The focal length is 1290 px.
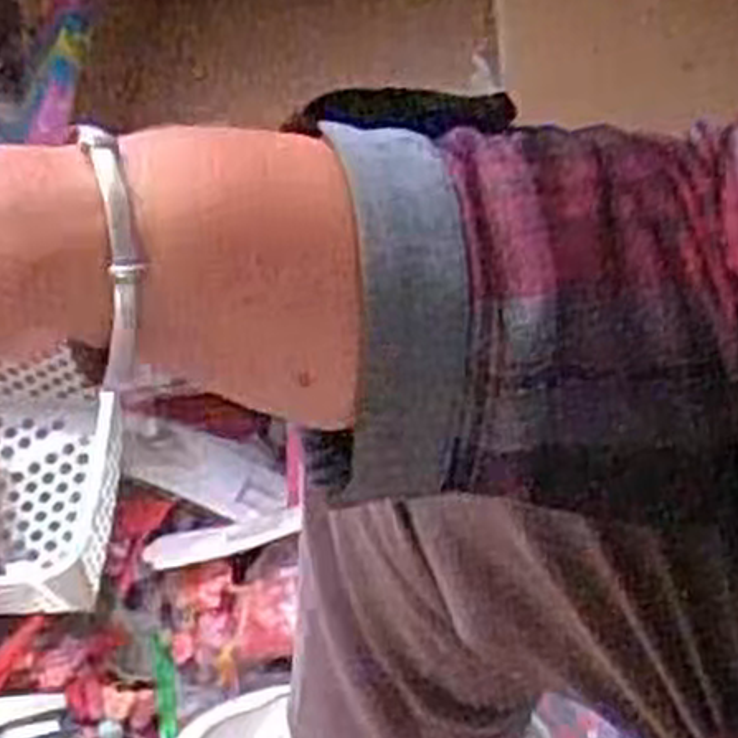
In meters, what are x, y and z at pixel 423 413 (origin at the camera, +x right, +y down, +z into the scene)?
(0.015, 0.012, 0.348)

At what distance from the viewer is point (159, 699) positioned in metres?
0.840

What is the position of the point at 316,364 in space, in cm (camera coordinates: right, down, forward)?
(-1.3, -0.1, 33.4)

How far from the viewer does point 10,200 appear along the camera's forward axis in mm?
290

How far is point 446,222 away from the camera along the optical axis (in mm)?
334

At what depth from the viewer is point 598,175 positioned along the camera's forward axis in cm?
35.4

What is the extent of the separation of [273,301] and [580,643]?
21.1 centimetres

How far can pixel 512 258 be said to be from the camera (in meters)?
0.339

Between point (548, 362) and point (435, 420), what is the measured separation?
3.4cm

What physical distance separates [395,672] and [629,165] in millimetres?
291

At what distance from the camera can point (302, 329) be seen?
0.327 m

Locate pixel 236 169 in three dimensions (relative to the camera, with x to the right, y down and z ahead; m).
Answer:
(-0.032, -0.049, 0.326)

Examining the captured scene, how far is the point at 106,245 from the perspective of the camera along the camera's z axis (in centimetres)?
30.2

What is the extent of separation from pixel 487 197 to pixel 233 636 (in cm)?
56.4

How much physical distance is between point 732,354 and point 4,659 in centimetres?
62.4

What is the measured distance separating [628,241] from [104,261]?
0.137 meters

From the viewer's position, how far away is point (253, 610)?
84.8cm

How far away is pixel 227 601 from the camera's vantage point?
2.846 feet
